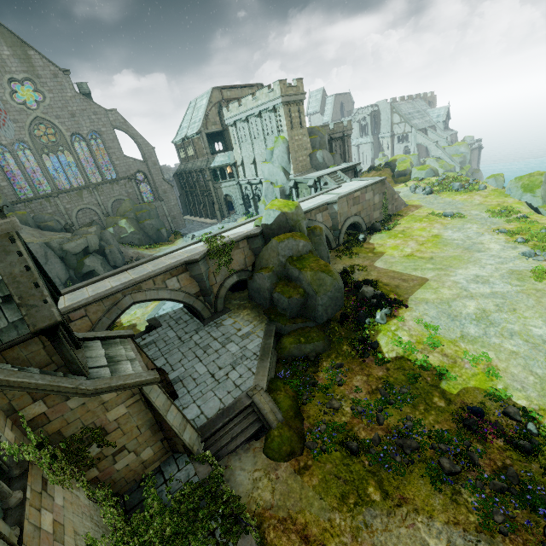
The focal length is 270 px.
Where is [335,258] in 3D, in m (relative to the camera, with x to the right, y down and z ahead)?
(5.82, -1.31, 25.34)

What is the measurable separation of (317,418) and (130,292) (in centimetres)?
1279

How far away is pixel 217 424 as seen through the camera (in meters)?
12.4

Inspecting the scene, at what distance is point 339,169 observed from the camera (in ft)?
112

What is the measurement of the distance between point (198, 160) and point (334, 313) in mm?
42527

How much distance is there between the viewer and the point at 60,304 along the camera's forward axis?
639 inches

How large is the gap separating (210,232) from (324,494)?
18929 millimetres

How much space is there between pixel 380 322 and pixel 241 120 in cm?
3647

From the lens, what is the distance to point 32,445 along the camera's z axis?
24.8 feet

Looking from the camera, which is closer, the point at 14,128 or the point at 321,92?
the point at 14,128

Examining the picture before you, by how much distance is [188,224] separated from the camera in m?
53.2

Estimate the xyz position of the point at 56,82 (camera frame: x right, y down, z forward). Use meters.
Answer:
(-28.96, -25.54, 36.56)

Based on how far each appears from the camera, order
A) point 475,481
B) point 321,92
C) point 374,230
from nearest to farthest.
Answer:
1. point 475,481
2. point 374,230
3. point 321,92

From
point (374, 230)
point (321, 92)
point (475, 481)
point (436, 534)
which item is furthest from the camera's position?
point (321, 92)

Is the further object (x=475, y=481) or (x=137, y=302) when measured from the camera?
(x=137, y=302)

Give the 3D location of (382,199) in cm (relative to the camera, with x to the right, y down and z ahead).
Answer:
(1249, -841, 3111)

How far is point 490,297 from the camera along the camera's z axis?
16.2m

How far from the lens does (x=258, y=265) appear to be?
69.6ft

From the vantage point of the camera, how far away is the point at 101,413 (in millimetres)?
9297

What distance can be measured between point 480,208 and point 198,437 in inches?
1343

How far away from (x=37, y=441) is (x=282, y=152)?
34.7 metres

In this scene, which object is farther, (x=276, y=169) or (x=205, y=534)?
(x=276, y=169)

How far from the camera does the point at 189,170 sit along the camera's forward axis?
5119cm
